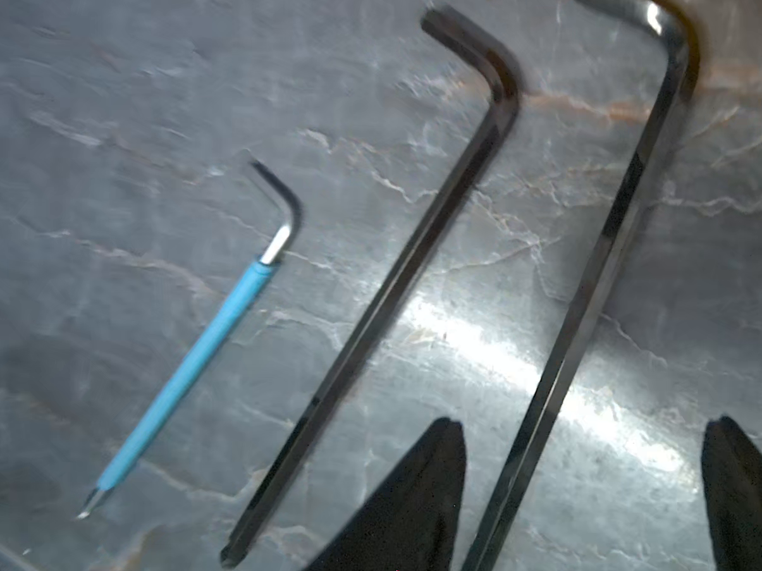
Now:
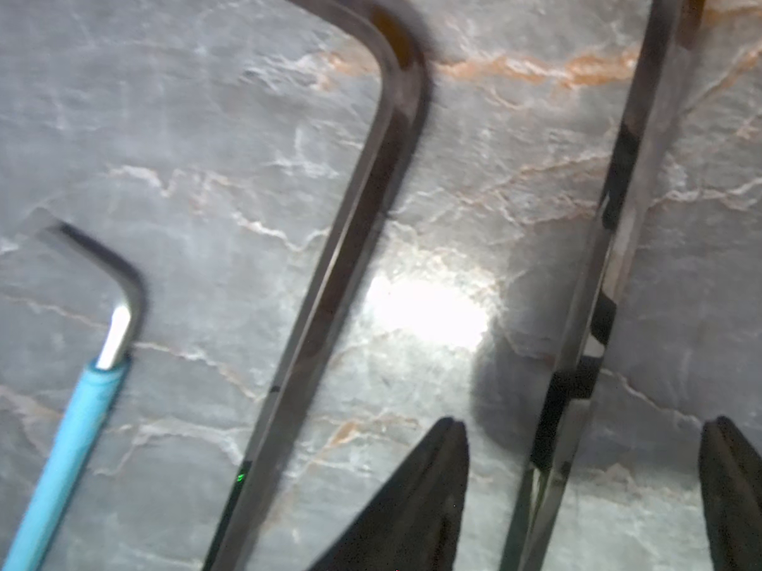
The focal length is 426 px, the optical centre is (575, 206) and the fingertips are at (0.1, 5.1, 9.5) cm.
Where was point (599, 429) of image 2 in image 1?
[596, 359]
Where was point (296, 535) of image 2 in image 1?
[366, 410]
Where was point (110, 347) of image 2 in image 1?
[270, 250]
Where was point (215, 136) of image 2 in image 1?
[371, 119]
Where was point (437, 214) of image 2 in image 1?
[508, 191]
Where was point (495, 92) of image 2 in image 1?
[558, 117]
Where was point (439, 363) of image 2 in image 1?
[491, 294]
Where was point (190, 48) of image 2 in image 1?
[367, 62]
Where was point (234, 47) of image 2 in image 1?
[396, 66]
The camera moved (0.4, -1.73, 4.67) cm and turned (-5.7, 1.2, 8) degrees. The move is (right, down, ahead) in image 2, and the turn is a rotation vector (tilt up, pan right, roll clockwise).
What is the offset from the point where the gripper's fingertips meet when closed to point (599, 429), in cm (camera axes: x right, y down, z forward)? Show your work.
Match in image 1: (596, 359)
Lens distortion: small
With the camera's turn undone = (596, 359) rotated by (5.7, -1.2, -8) degrees = (604, 309)
Shift in y = 309 - 429 = -120 px
Pixels from centre = 309 - 206 = 103 px
Depth = (focal length * move down - pixels from centre * move ahead) / shift = (426 * (-1.73) - 103 * 4.67) / (-120) = (-736.98 - 481.01) / (-120) = -1217.99 / (-120) = 10.1 cm
Right of the camera: about 0.6 cm
Down from the camera: about 5.0 cm
Offset = (right, down, depth) - fingertips = (0.6, 5.0, 10.1) - (0.1, 5.1, 9.5) = (0.5, -0.1, 0.6) cm
Is that point where the fingertips would close? maybe
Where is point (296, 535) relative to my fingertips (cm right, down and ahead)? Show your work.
Match in image 1: (366, 410)
Lens distortion: small
With the camera's turn undone = (366, 410) rotated by (5.7, -1.2, -8) degrees = (391, 388)
Shift in y = 388 - 535 = -147 px
Pixels from centre = 388 - 206 = 182 px
Depth = (focal length * move down - pixels from centre * move ahead) / shift = (426 * (-1.73) - 182 * 4.67) / (-147) = (-736.98 - 849.94) / (-147) = -1586.92 / (-147) = 10.8 cm
Right of the camera: about -7.1 cm
Down from the camera: about 7.8 cm
Offset = (right, down, depth) - fingertips = (-7.1, 7.8, 10.8) - (0.1, 5.1, 9.5) = (-7.2, 2.7, 1.3) cm
Is that point where the fingertips would close? no
